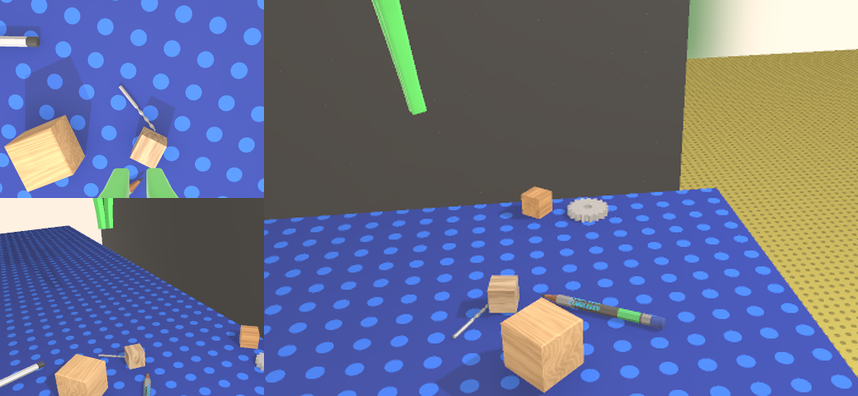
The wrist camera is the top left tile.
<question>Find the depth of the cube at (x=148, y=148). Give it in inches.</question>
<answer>14.2 inches</answer>
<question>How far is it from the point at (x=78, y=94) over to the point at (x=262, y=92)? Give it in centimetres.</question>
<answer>19.8 centimetres</answer>
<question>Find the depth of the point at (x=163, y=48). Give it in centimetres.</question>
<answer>36.6 centimetres</answer>
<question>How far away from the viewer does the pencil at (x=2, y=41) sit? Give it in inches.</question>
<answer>14.7 inches</answer>
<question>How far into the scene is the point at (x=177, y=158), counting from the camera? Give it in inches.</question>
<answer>15.3 inches</answer>
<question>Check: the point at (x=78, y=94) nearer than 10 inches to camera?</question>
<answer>No</answer>
